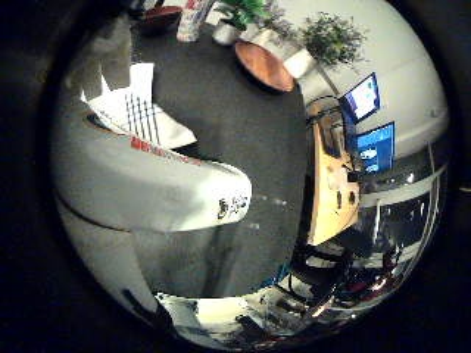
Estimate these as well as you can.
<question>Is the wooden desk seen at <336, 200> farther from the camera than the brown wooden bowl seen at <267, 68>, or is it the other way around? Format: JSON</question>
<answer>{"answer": "wooden desk"}</answer>
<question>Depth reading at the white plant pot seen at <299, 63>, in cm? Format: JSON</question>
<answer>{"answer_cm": 37.0}</answer>
